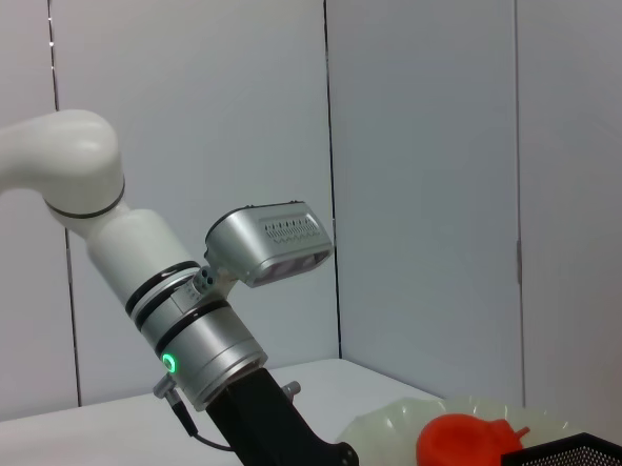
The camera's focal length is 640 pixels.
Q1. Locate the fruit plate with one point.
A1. (389, 430)

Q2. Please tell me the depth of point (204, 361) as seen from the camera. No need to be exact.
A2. 431 mm

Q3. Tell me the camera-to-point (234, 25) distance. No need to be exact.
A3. 940 mm

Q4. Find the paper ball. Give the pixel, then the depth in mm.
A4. I'd need a view that shows the paper ball, and this one doesn't.

